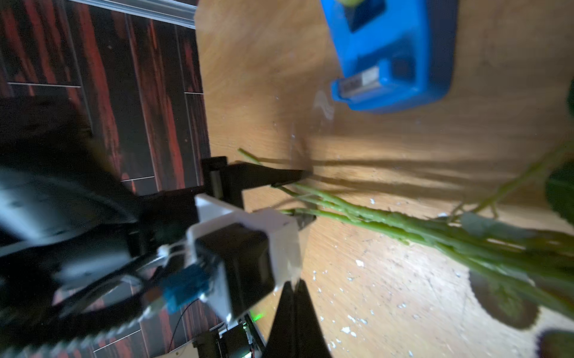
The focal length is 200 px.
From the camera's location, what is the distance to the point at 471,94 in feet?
0.314

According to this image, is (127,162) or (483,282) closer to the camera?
(483,282)

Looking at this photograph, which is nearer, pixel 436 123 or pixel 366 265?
pixel 436 123

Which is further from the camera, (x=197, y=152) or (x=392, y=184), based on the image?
(x=197, y=152)

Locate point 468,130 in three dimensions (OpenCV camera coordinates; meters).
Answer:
(0.087, -0.022, 0.099)

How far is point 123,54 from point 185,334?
899mm

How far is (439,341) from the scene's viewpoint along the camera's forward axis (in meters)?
0.126

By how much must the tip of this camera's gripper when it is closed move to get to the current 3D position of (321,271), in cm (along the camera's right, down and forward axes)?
(3.3, 4.5, 12.5)

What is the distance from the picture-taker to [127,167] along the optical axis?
22.62 inches

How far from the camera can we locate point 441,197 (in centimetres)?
11.3

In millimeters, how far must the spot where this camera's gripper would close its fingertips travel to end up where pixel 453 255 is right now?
84

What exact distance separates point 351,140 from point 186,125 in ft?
2.047

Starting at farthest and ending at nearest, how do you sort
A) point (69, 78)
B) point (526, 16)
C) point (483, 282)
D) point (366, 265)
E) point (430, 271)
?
point (69, 78)
point (366, 265)
point (430, 271)
point (483, 282)
point (526, 16)

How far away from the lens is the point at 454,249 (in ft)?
0.340

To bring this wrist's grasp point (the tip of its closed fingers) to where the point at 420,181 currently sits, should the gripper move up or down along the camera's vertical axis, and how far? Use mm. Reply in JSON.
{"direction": "up", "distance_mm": 48}

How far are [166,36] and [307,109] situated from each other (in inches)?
24.09

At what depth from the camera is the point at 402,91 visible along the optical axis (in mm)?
98

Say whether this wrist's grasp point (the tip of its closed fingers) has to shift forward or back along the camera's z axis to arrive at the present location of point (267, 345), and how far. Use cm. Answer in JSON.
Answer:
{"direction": "back", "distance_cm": 3.3}

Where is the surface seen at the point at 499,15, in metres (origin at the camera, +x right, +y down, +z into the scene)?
(0.088, -0.064, 0.084)

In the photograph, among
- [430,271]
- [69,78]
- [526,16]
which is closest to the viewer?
[526,16]

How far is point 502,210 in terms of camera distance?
93mm

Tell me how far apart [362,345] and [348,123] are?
0.185 m

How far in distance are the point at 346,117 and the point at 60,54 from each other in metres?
0.703

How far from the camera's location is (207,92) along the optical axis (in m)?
0.524

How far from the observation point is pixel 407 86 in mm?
94

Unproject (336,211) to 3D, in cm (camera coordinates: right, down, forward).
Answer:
(4.1, 2.8, 18.1)

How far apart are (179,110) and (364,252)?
0.660 meters
